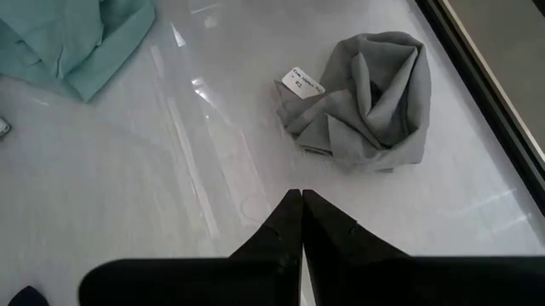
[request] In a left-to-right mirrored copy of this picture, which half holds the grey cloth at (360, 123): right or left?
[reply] Left
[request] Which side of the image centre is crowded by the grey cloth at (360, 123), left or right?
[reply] Right
